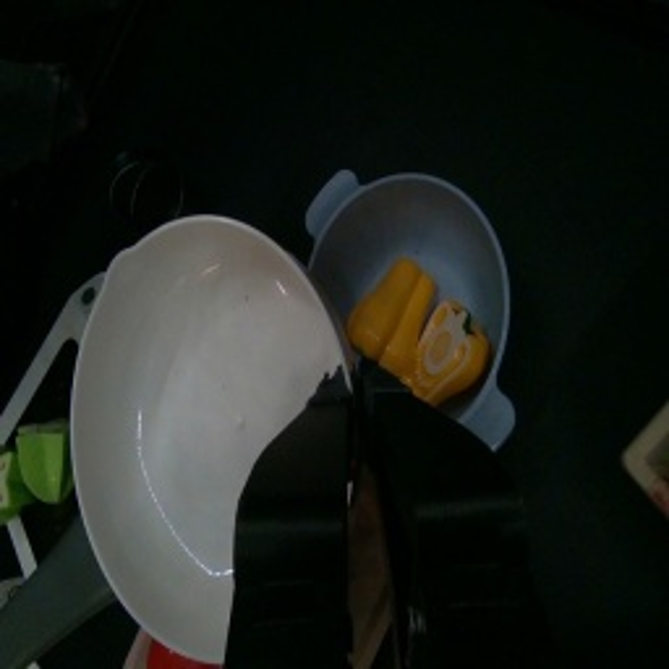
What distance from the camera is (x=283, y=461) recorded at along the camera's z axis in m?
0.086

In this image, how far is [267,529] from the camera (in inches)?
2.81

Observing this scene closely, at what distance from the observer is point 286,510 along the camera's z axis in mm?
73

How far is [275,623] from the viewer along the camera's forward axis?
0.068 metres

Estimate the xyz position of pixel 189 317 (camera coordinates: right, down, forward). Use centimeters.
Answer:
(-5.9, -0.4, 16.3)

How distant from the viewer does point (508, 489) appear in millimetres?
75

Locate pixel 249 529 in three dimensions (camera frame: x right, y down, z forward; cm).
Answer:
(-1.5, 2.6, 7.2)

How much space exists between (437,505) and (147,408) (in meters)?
0.136

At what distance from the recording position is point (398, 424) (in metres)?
0.098

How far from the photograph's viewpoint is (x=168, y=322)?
0.163m

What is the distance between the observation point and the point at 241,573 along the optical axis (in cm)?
7.1

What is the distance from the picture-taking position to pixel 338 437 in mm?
94

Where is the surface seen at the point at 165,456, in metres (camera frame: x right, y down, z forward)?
(-0.071, 0.038, 0.169)
